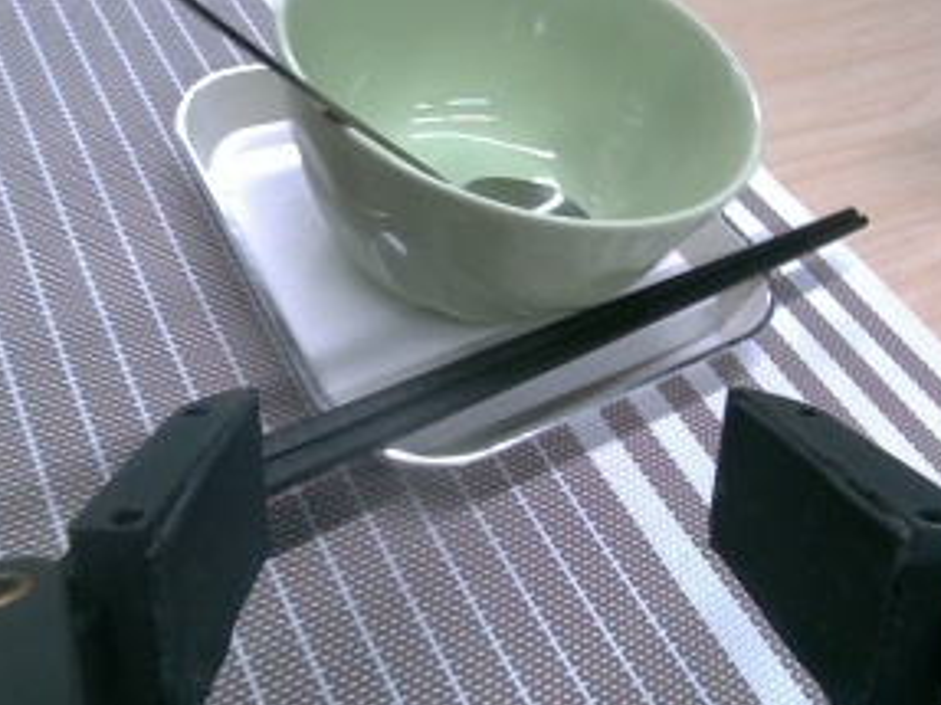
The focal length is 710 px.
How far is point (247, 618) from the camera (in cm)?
15.4
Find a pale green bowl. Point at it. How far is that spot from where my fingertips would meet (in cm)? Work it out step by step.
Where the fingertips would meet: pixel (481, 437), depth ~ 11.4 cm
Pale green bowl: pixel (581, 93), depth ~ 22.2 cm
Ahead = object depth - fingertip depth = 22.2 - 11.4 = 10.8 cm
Right of the fingertips ~ 4.1 cm
Down from the fingertips ~ -10.0 cm
Distance = sqrt(ahead**2 + right**2 + down**2) = sqrt(10.8**2 + 4.1**2 + (-10.0)**2) = 15.3 cm
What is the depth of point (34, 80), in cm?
23.1
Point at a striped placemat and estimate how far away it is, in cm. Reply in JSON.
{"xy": [509, 634], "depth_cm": 16.3}
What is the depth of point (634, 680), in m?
0.163
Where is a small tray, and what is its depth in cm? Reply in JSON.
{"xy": [365, 339], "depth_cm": 19.9}
